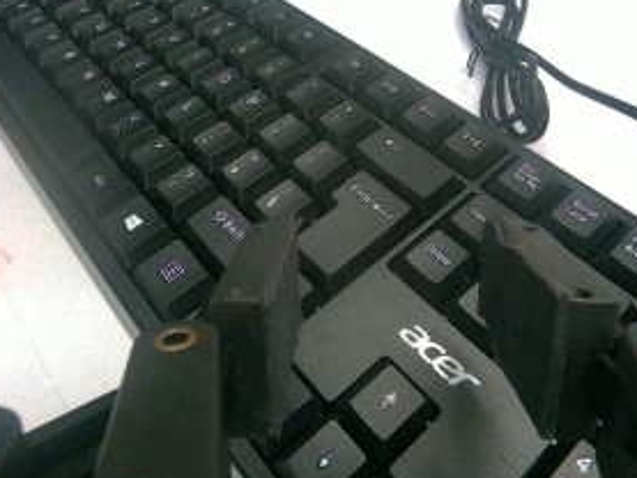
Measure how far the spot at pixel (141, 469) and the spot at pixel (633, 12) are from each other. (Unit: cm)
29.2
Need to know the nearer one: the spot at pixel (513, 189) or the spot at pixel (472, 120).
spot at pixel (513, 189)
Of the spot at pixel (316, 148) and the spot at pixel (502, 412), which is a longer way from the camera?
spot at pixel (316, 148)
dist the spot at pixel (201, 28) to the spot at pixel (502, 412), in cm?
18.9
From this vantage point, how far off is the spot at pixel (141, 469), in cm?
5.1
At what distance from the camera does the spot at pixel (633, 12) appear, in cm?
23.9
